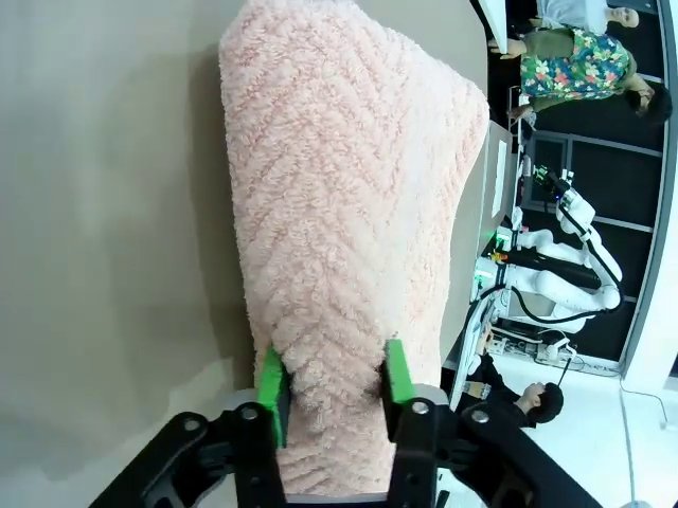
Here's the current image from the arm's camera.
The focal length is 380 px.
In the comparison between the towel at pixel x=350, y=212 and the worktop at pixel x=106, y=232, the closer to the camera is the worktop.
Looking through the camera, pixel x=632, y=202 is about 3468 mm away.
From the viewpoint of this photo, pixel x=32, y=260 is 78 mm away.
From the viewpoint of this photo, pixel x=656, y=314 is 3322 mm away.
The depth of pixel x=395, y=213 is 134 mm.
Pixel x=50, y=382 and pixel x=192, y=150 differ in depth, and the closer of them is pixel x=50, y=382.
